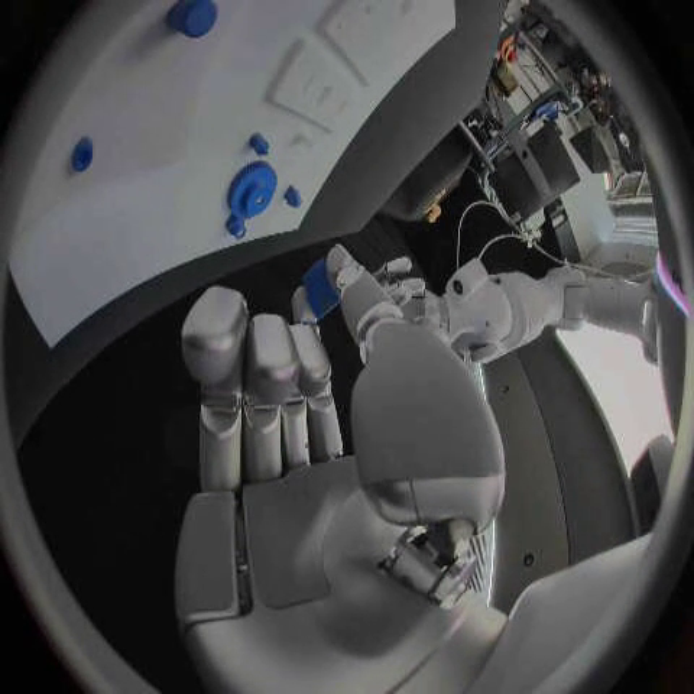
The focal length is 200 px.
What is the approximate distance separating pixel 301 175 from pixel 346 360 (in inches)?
29.45

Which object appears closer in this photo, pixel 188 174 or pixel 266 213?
pixel 188 174

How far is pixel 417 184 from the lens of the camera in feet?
3.34

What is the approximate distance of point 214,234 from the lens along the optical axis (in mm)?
187

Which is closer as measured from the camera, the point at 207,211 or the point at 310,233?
the point at 207,211

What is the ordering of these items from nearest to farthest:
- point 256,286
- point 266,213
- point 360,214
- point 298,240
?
point 266,213 → point 298,240 → point 360,214 → point 256,286

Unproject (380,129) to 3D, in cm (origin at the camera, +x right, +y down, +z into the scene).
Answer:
(6.7, -29.6, 24.9)

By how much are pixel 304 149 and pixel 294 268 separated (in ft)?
2.64

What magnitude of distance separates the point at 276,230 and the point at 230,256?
0.276 ft

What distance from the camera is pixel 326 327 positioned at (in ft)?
3.02

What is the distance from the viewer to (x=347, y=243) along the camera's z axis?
1365 mm

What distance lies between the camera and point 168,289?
18.6 cm

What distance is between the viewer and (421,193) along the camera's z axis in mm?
1043

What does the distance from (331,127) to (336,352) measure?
759 mm

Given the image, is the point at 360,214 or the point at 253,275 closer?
the point at 360,214

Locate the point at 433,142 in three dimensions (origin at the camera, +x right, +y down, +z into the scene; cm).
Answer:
(26.6, -47.6, 41.0)

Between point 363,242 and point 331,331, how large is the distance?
0.93 metres

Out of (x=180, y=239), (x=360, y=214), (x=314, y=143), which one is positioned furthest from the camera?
(x=360, y=214)

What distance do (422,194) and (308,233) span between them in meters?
1.05

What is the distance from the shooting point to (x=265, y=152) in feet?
0.44

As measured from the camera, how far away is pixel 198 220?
15.1cm

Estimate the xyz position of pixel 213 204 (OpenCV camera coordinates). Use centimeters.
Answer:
(-13.0, -11.6, 15.2)

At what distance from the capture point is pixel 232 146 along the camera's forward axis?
0.12 m
